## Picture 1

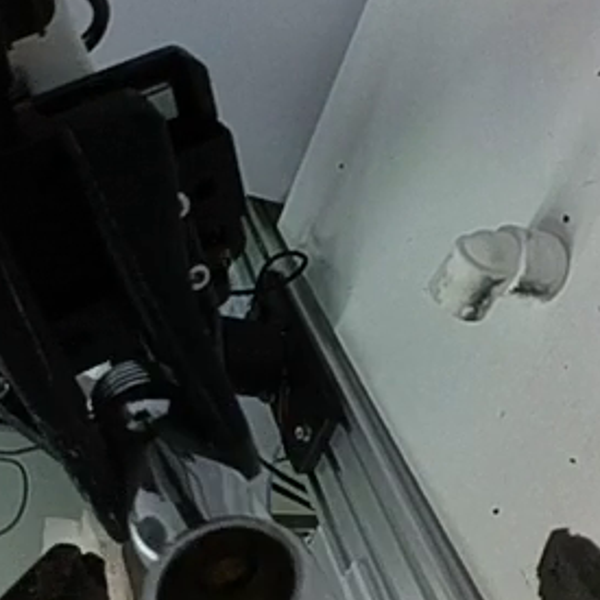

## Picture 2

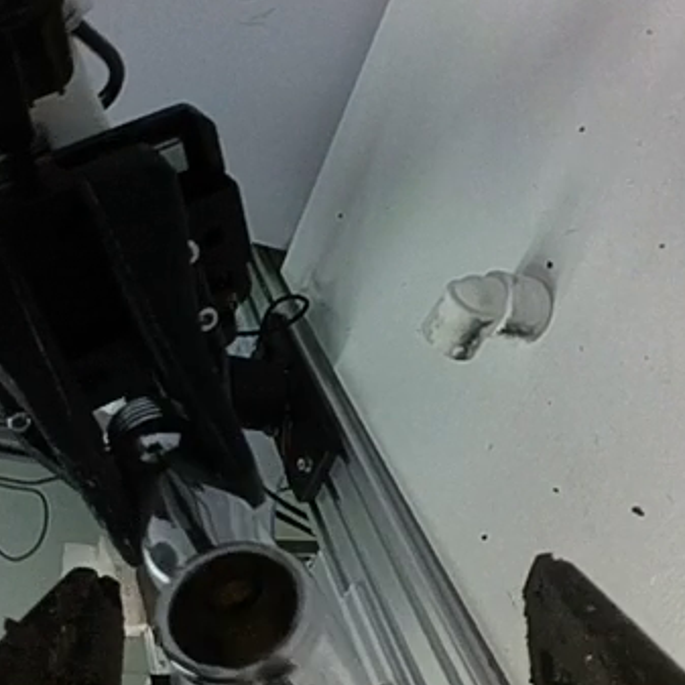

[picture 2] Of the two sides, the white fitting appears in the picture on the right.
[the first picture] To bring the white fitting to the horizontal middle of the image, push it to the left.
